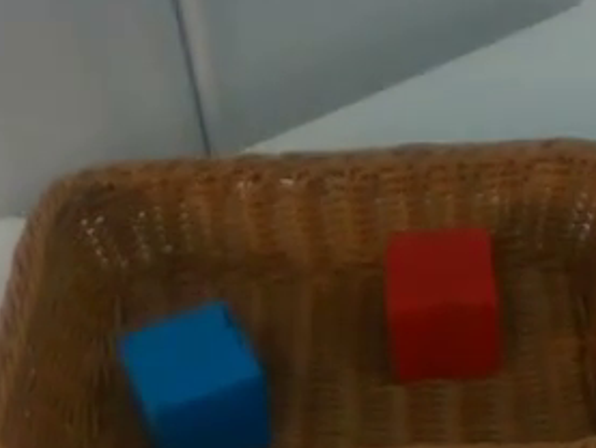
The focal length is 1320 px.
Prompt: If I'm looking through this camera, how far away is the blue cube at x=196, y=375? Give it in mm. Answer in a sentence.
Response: The blue cube at x=196, y=375 sits about 558 millimetres away.

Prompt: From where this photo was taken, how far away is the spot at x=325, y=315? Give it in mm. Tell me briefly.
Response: 646 millimetres.

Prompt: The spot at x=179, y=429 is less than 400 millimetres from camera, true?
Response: No.

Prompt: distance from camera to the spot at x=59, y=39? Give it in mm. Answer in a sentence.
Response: I'd say 698 millimetres.

